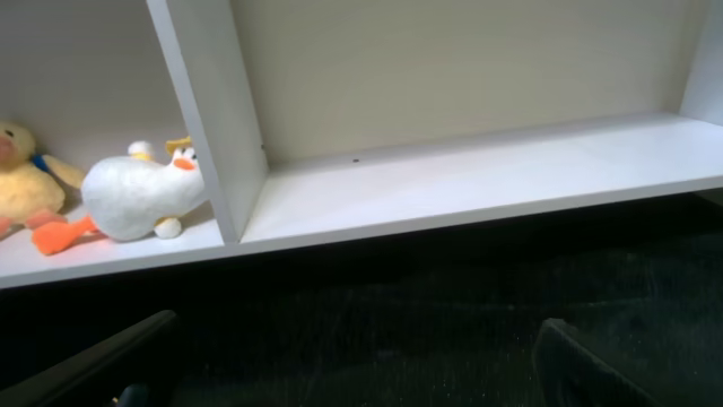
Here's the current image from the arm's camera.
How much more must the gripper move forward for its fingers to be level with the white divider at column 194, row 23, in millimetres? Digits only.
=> 243
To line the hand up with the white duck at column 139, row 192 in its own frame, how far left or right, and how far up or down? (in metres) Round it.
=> left: 0.19 / down: 0.06
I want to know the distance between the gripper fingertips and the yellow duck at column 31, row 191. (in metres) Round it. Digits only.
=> 0.44
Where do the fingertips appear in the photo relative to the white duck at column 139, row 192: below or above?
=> below
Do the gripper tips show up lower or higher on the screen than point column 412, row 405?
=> higher
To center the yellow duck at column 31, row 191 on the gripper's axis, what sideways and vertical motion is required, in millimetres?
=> left: 343 / down: 91
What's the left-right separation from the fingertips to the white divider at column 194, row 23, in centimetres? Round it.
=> left: 13
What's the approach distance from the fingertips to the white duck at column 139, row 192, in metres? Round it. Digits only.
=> 0.21
